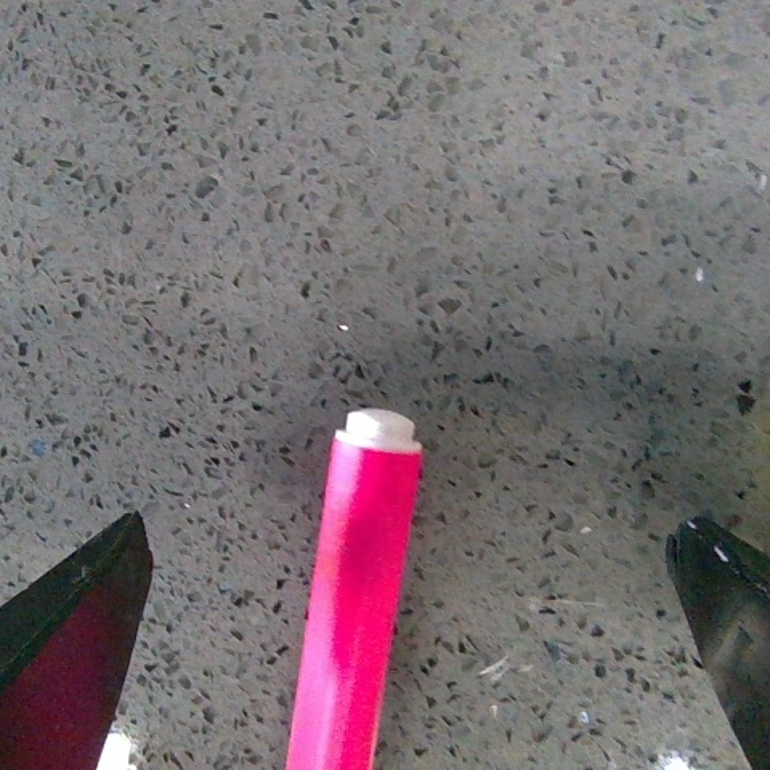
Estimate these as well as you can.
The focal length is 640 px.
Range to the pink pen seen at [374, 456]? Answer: 10.7 cm
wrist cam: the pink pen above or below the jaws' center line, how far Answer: 0.7 cm up
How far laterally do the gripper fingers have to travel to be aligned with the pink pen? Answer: 0.4 cm left
